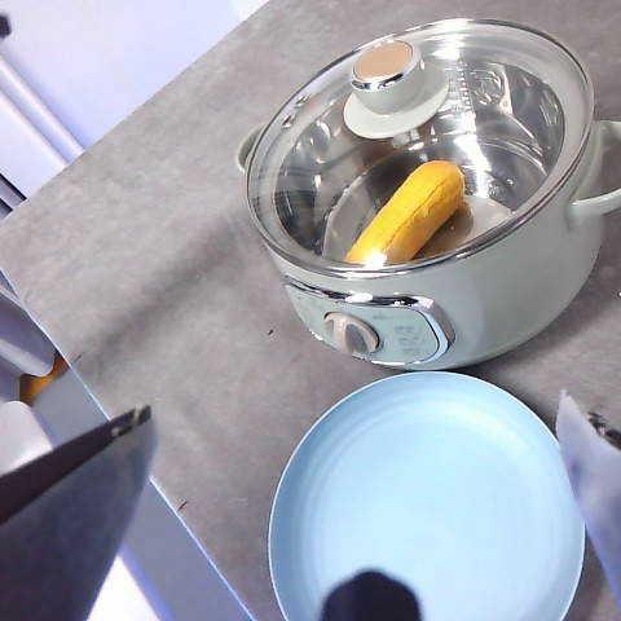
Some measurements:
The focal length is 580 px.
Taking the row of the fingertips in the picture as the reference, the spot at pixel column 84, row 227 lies above it.
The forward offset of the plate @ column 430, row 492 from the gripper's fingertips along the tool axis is 20.6 cm.
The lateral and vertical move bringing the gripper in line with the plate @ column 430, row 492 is 4.6 cm to the right and 18.5 cm down.
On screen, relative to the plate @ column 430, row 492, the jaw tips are higher.
